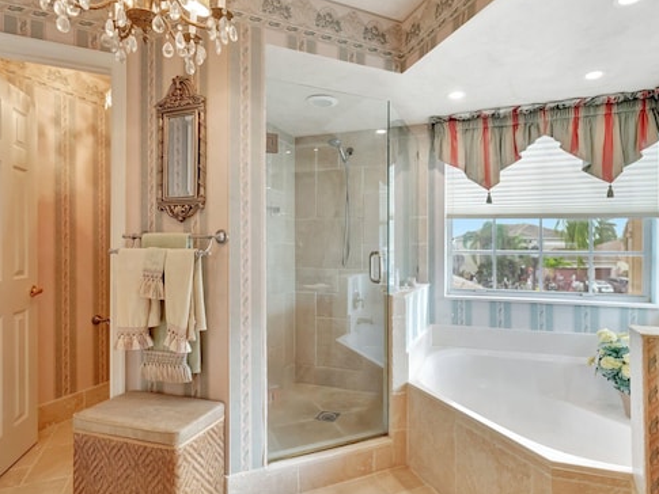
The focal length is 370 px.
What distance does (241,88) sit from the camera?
182cm

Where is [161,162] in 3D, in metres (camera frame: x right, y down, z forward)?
(-0.80, -0.41, 1.88)

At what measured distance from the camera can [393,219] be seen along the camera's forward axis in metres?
2.54

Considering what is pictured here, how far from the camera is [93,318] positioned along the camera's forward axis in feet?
9.19

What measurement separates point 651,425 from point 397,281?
5.11 ft

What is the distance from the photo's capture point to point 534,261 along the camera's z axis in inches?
108

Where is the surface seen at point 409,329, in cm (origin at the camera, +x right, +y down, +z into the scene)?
(52, 53, 235)

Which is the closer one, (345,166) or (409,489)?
(409,489)

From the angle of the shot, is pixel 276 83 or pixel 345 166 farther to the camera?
pixel 345 166

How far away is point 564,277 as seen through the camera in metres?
2.66

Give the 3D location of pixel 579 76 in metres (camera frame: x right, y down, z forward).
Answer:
(1.46, -0.99, 2.10)

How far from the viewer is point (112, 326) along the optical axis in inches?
75.8

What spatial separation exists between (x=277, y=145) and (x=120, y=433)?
1614 millimetres

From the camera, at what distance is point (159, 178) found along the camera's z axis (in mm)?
1885

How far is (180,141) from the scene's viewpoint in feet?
6.08

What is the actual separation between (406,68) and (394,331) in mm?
1503

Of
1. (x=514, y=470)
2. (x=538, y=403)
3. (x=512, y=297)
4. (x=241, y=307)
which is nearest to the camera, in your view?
(x=514, y=470)

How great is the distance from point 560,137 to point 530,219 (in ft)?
1.97

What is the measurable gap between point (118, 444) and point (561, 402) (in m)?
2.38

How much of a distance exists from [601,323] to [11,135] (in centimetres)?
380

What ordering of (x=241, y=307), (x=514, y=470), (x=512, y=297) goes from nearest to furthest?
(x=514, y=470), (x=241, y=307), (x=512, y=297)

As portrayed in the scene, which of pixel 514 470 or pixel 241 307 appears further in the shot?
pixel 241 307

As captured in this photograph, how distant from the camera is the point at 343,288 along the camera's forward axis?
271 centimetres
